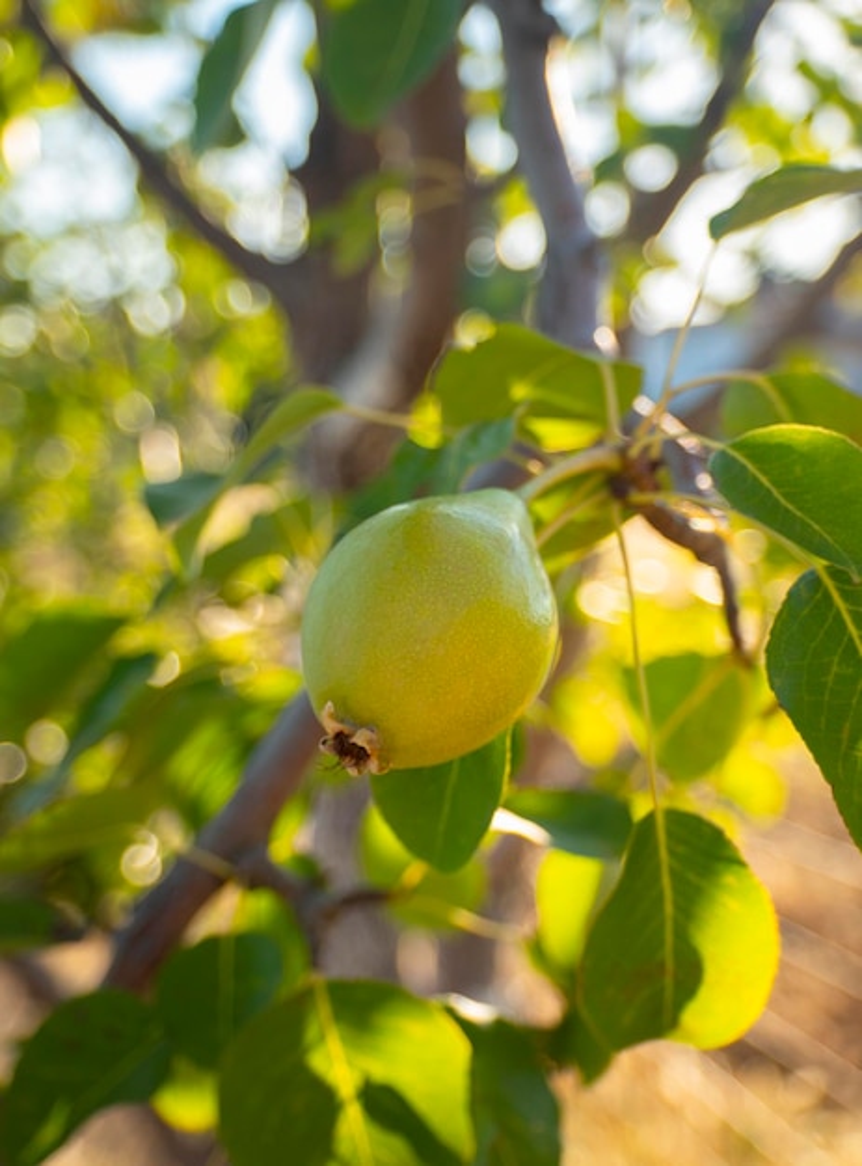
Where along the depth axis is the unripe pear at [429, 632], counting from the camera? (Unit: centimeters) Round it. about 29 cm
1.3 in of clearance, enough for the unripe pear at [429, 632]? no
